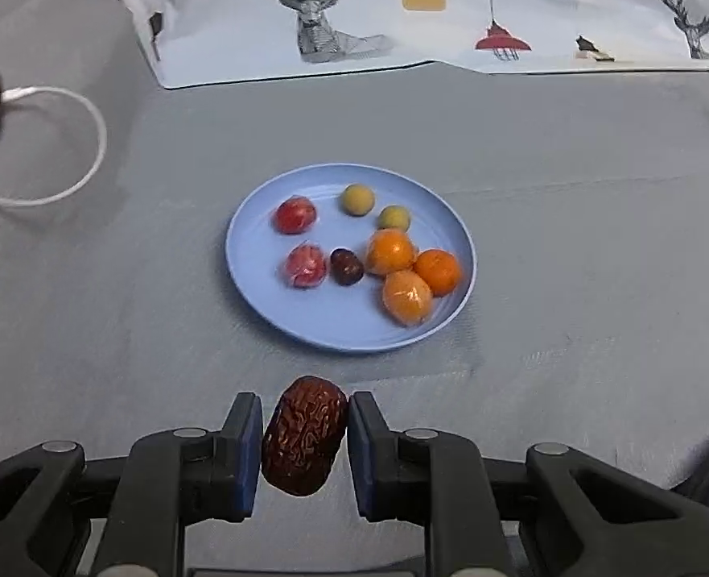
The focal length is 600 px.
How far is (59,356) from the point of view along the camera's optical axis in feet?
1.079

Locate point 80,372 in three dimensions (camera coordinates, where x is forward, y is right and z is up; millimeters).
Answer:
(339, -167, -53)

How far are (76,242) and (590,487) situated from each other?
38.3 centimetres

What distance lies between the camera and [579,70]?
0.724m

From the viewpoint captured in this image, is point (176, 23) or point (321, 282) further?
point (176, 23)

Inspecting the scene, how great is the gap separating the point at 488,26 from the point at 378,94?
0.766 ft

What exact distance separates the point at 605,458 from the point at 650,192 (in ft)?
1.065

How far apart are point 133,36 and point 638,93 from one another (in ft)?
2.070

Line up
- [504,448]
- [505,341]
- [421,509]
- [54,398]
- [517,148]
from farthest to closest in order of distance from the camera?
[517,148]
[505,341]
[504,448]
[54,398]
[421,509]

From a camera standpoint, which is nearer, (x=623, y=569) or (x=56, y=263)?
(x=623, y=569)

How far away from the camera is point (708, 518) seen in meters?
0.070

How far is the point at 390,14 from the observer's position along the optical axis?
732 mm

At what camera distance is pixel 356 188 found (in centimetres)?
52.0

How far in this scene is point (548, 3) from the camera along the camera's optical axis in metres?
0.758

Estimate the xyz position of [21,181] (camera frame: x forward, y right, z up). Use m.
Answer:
(0.335, -0.212, 0.067)

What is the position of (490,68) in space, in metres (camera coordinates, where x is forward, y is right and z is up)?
(0.706, 0.175, 0.274)

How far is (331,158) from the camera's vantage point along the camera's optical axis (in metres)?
0.577

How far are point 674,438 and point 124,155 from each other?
1.714ft

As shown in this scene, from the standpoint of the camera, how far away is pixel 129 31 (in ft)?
1.778

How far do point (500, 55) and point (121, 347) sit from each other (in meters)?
0.604

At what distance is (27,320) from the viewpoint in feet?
1.033

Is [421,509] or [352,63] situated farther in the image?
[352,63]

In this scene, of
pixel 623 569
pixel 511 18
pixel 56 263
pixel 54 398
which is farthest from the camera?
pixel 511 18
